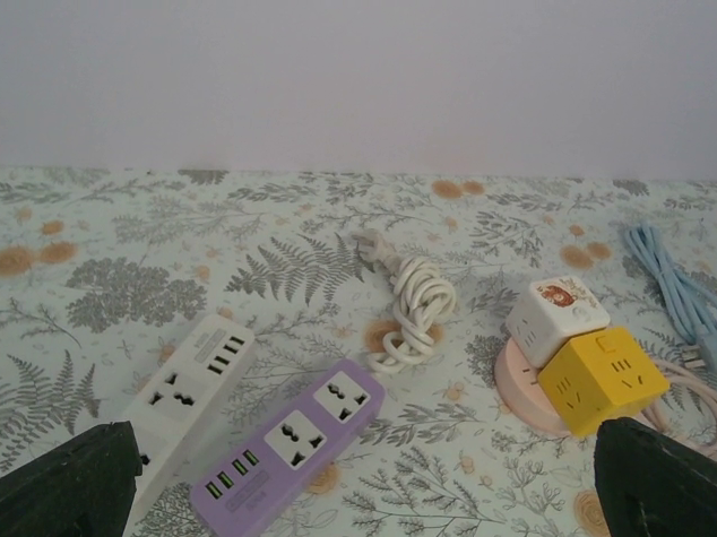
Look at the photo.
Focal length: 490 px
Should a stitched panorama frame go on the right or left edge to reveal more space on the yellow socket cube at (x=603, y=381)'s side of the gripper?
right
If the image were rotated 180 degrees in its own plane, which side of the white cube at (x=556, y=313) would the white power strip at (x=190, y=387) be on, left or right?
right
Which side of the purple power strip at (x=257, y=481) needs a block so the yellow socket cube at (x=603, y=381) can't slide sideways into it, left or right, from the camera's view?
right
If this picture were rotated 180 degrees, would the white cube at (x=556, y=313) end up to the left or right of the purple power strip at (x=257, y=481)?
left
